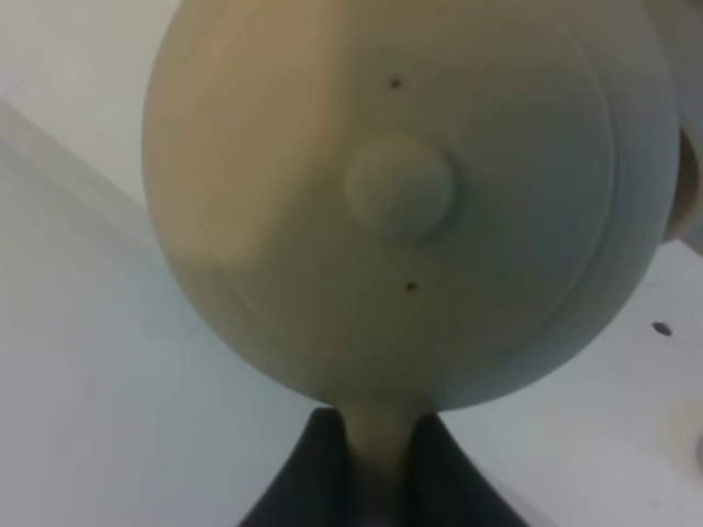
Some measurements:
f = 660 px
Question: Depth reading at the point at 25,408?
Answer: around 13.3 inches

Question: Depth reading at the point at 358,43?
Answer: around 4.0 inches

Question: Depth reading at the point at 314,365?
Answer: around 4.8 inches

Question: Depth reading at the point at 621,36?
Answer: around 4.1 inches

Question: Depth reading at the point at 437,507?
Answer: around 3.4 inches

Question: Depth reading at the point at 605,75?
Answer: around 4.1 inches

